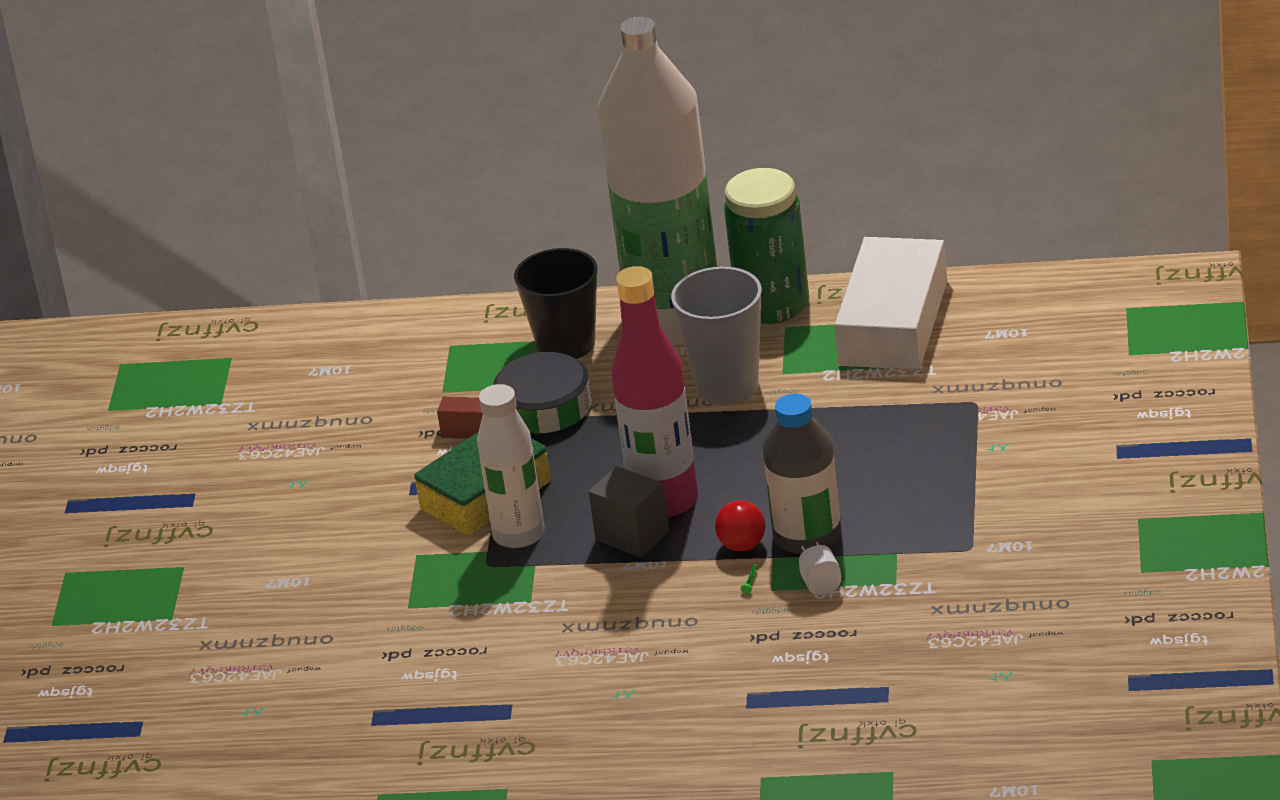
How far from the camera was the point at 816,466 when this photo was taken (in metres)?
3.598

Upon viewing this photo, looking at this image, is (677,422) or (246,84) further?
(246,84)

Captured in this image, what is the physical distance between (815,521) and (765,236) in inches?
13.47

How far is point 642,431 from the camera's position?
3.657 metres

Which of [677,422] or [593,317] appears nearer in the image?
[677,422]

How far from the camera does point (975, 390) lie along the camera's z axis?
12.497 ft

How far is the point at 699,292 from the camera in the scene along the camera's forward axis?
12.570ft

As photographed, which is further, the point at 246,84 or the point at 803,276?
the point at 246,84

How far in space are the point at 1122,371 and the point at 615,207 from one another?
47.2cm

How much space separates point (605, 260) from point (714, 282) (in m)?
1.688

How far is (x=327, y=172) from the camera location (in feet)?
16.738

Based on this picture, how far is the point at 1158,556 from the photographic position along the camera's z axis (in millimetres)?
3594

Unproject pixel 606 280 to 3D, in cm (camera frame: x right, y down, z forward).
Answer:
(-4.2, -15.1, 547.7)

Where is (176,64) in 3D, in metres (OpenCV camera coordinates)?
(-0.644, -0.466, 6.021)

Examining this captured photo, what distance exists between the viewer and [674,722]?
3491mm

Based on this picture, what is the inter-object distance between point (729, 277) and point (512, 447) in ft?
0.995

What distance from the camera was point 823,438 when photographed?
3603 millimetres
